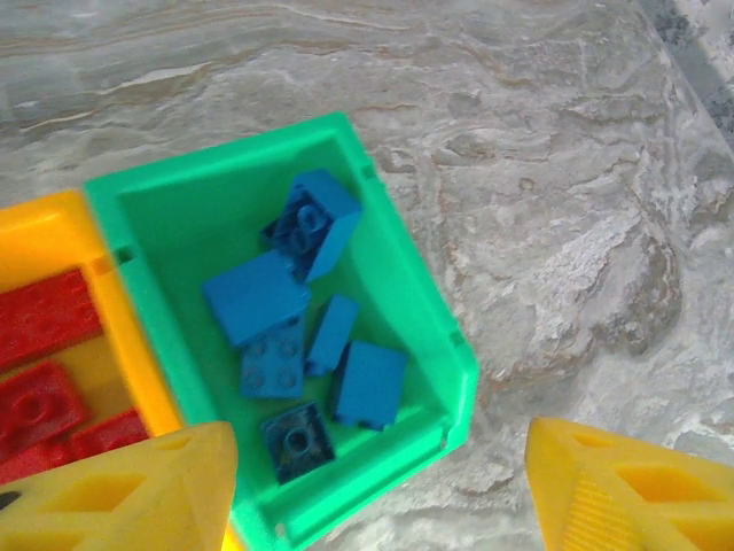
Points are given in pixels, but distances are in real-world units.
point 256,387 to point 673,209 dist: 0.37 m
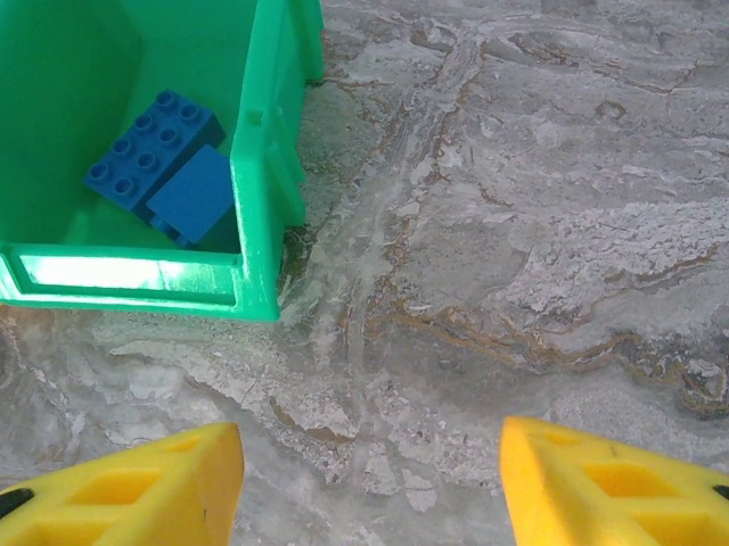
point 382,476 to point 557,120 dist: 0.19 m
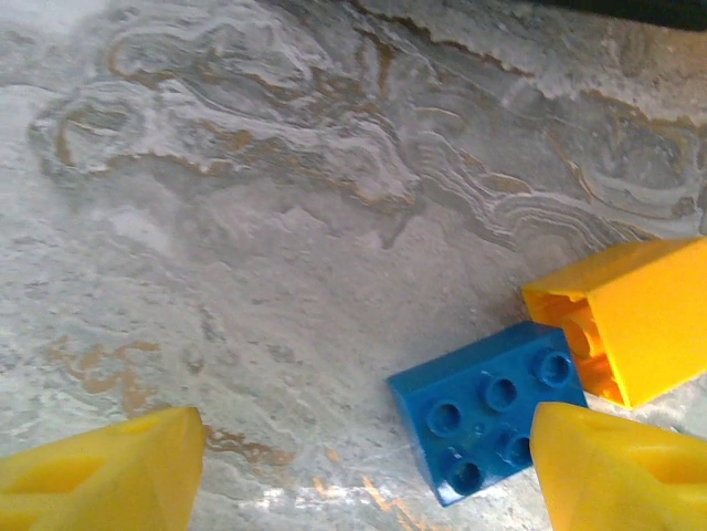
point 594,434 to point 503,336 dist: 0.05 m
